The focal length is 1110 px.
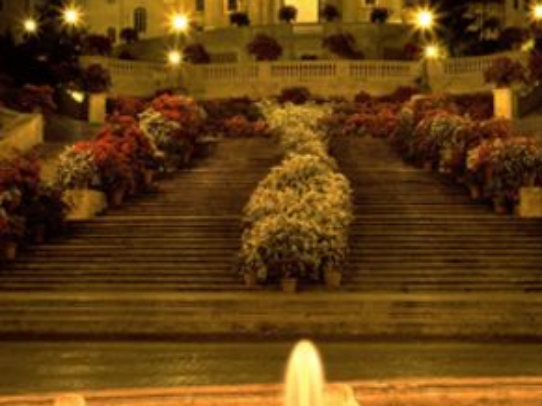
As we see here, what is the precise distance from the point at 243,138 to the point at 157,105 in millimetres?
3798

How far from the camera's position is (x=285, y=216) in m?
20.7

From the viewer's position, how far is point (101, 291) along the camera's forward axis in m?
19.5

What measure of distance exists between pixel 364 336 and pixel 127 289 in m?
5.35

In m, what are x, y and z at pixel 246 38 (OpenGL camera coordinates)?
(-1.41, 9.64, -64.48)

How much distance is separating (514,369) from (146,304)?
281 inches

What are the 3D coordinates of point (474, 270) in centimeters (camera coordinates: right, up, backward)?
(383, -128, -2088)

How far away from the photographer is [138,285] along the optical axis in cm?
2071

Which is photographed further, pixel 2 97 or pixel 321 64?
pixel 321 64

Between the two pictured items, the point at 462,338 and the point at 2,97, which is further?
the point at 2,97

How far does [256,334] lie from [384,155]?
1906 cm

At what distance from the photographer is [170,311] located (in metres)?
17.6

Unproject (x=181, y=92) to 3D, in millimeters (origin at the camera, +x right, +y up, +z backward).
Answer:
(-4139, 5138, -51181)

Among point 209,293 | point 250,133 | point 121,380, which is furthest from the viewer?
point 250,133

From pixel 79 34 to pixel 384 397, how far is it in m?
67.2

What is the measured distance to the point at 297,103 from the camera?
47.9m

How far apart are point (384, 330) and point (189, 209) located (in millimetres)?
11000

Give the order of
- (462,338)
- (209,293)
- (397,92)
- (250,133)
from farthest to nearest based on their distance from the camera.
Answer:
1. (397,92)
2. (250,133)
3. (209,293)
4. (462,338)

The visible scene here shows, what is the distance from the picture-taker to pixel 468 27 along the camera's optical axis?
75397 mm

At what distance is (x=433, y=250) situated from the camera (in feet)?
73.2

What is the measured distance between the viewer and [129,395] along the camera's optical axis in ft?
28.6

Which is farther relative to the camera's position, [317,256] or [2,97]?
[2,97]

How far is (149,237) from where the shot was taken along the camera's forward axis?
2388cm
